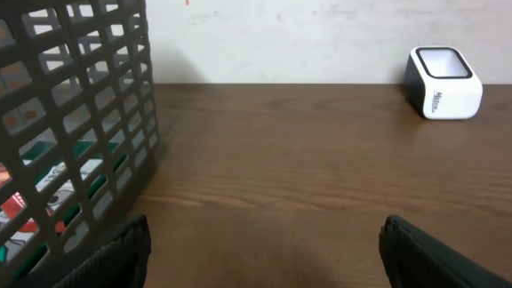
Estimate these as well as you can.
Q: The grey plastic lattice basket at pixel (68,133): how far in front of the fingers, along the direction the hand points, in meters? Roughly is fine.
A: 0.11 m
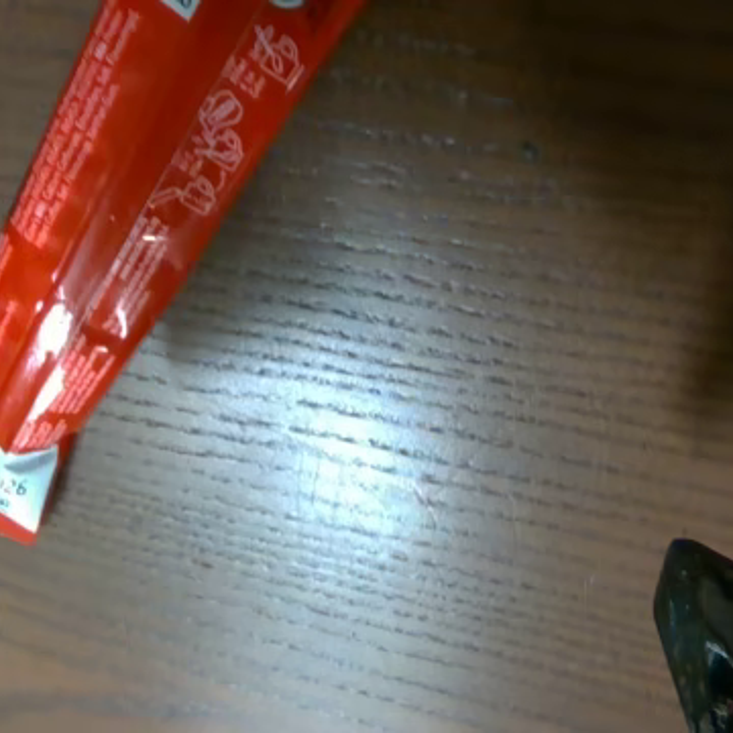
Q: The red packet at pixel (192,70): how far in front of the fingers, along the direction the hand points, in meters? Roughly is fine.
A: 0.03 m
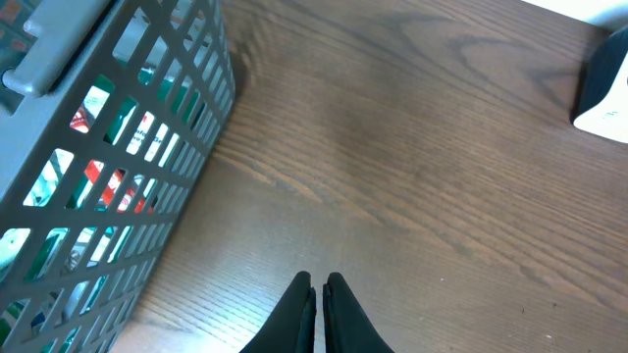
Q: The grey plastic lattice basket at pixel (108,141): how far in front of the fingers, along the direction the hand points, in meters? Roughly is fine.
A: 0.08 m
